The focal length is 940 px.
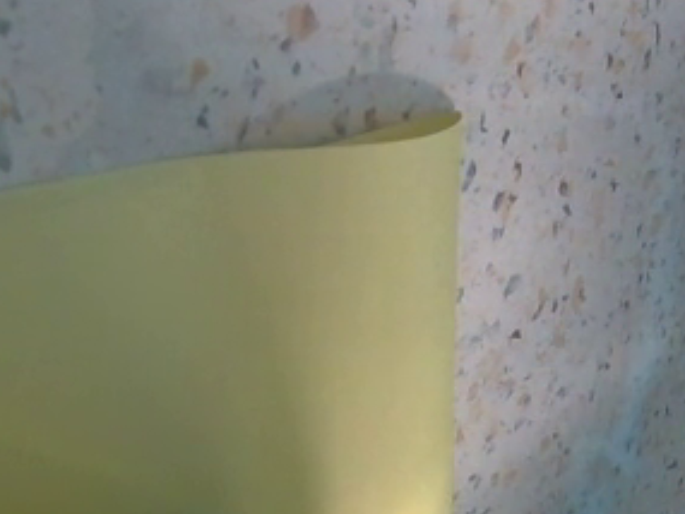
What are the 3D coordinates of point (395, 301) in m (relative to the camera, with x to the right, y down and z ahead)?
(0.006, 0.005, 0.101)

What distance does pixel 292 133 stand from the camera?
0.09m

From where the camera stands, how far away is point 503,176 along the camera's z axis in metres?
0.11

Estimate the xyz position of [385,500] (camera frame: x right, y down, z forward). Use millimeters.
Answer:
(5, 29, 110)

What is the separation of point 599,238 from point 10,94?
96 mm

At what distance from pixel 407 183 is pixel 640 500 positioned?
11.4 cm

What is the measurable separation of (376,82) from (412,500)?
0.05 m

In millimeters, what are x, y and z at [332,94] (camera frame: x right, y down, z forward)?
(-1, -15, 88)

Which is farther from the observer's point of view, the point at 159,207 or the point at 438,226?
the point at 438,226

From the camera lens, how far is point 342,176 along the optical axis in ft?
0.29

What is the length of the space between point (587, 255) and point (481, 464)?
34 millimetres

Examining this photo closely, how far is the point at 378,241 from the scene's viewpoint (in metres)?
0.10

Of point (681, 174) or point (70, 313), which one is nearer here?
point (70, 313)

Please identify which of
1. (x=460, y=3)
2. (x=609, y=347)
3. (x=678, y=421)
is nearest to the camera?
(x=460, y=3)

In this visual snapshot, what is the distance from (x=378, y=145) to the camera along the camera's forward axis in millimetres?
92

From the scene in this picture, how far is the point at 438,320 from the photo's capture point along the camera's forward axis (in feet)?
0.36

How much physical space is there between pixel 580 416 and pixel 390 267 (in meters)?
0.07

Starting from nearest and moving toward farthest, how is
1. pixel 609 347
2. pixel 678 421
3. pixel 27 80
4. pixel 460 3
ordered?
pixel 27 80 → pixel 460 3 → pixel 609 347 → pixel 678 421

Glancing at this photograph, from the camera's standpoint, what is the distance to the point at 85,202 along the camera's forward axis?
0.07 metres

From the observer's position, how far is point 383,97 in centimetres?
9.3

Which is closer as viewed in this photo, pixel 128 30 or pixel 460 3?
pixel 128 30

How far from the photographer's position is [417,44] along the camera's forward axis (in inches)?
3.76

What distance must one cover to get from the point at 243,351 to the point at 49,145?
2.8cm
